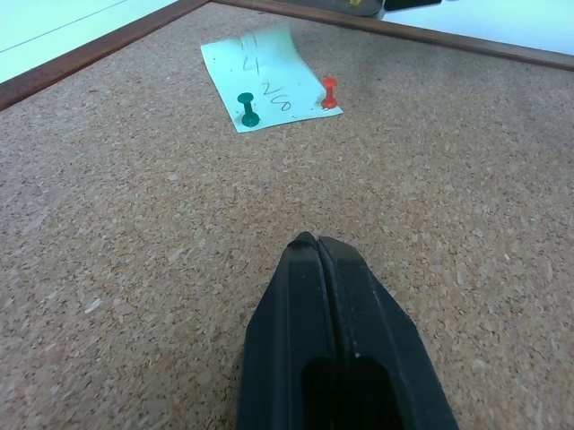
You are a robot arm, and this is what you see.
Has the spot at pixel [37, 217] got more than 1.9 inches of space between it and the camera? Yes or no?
yes
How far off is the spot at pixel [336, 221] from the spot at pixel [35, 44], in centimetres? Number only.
23.7
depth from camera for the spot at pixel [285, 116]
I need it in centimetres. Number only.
15.9
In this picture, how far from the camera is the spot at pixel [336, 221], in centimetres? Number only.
11.7
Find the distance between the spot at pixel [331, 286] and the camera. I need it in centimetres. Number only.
7.3
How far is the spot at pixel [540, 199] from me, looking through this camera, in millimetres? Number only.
126
